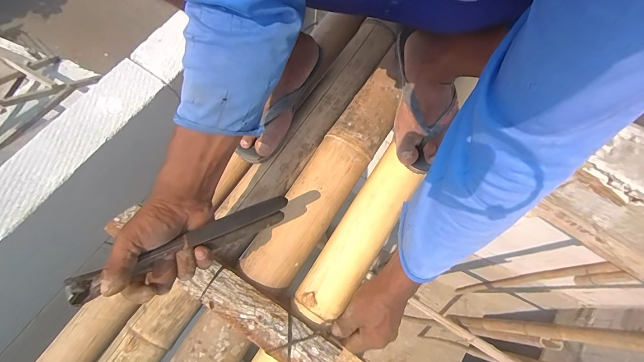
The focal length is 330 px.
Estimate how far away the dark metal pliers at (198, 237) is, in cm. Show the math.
Edges: (65, 296), (283, 208)
Real span parallel to the image plane: about 25.2 cm
Span in pixels = sqrt((283 - 65)^2 + (296 - 208)^2) = 235 px
Depth = focal length * real span / span in pixels = 330 * 25.2 / 235 = 35.4 cm
